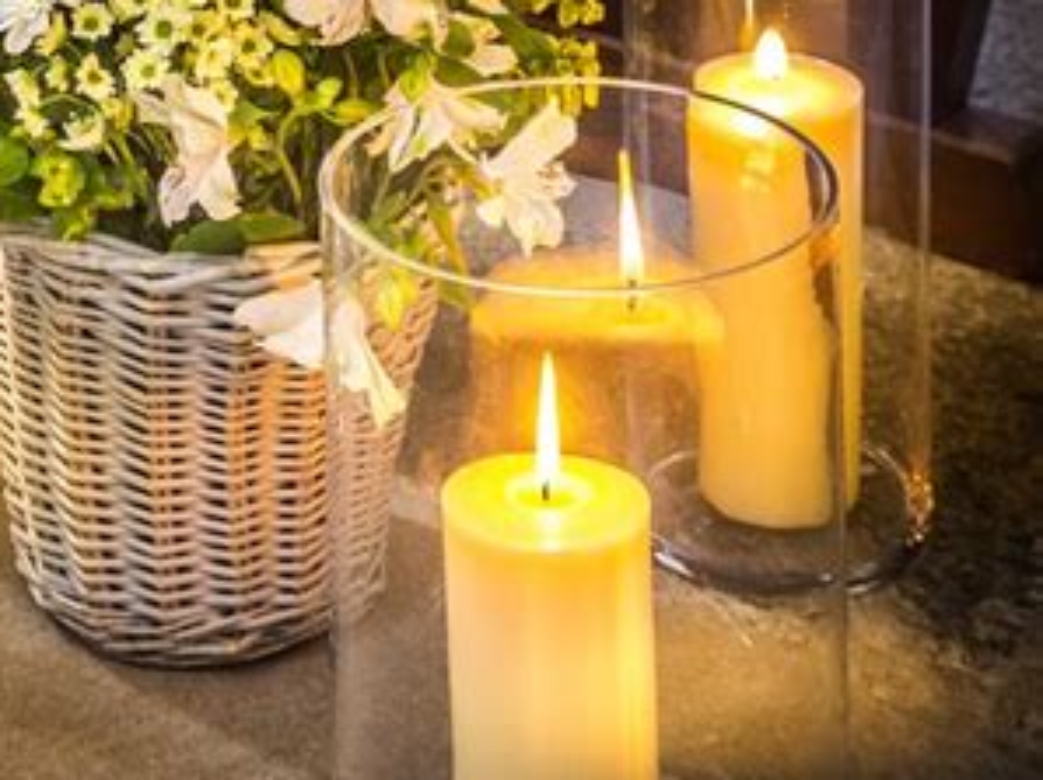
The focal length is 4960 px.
width of the white wicker basket at pixel <169, 445>?
=> Approx. 18 centimeters
Please, the length of the glass rim at pixel <572, 292>?
=> Approx. 17 centimeters
I need the actual distance from the glass rim at pixel <572, 292> to the white wicker basket at pixel <169, 445>, not the on-screen one.
=> Approx. 33 centimeters
When you look at this photo, can you tell me which of the two, the glass rim at pixel <572, 292> or the white wicker basket at pixel <169, 445>, is positioned farther away from the camera that took it?
=> The white wicker basket
